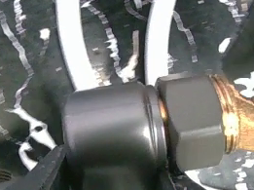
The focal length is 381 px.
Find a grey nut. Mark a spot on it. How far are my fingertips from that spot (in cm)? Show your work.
Where the fingertips would meet: pixel (110, 158), depth ≈ 14.9 cm
Grey nut: pixel (192, 123), depth ≈ 10.4 cm
Forward = object depth - fingertip depth = 10.4 - 14.9 = -4.5 cm
Right of the fingertips ≈ 2.3 cm
Down from the fingertips ≈ -1.5 cm
Distance = sqrt(forward^2 + right^2 + down^2) = sqrt((-4.5)^2 + 2.3^2 + (-1.5)^2) = 5.3 cm
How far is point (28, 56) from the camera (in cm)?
26.1
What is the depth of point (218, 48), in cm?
28.9
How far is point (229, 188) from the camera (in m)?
0.297
